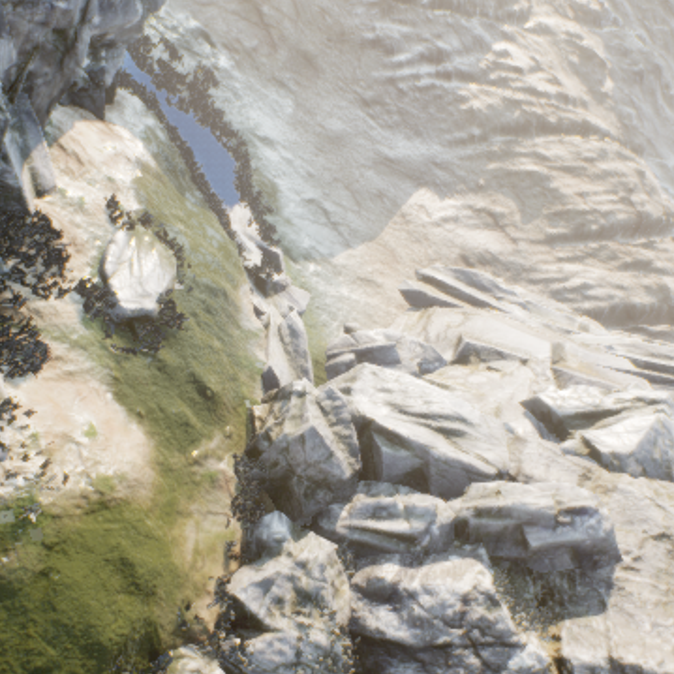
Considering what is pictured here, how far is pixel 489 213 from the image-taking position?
39134 mm

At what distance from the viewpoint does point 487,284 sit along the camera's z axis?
3410 cm

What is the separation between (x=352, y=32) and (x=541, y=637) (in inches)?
1427

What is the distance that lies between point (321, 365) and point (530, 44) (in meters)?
40.4

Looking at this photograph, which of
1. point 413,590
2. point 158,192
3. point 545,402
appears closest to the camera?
point 413,590

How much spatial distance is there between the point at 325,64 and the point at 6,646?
35.2 metres

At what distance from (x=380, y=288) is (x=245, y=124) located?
10450 mm

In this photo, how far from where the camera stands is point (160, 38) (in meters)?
27.8

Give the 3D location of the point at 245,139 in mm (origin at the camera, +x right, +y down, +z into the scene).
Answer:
(-4399, -9313, 28802)

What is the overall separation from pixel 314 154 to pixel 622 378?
62.7 feet

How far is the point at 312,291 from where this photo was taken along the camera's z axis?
26.3 meters

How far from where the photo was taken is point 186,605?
1237 centimetres

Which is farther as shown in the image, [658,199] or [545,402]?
[658,199]

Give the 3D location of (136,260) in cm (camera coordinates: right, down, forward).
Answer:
(-554, -209, 1649)

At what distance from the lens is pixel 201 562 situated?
44.9 feet

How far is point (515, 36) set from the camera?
162ft

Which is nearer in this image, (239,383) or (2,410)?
(2,410)

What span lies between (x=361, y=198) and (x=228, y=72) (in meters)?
9.33

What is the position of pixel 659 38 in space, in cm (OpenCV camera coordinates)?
(3730, -3442, 7183)

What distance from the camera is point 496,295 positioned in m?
33.6

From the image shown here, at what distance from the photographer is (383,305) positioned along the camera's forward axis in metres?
29.5

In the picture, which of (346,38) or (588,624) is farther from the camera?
(346,38)

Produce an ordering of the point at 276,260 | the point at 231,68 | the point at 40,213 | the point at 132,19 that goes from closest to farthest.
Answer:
the point at 40,213, the point at 132,19, the point at 276,260, the point at 231,68
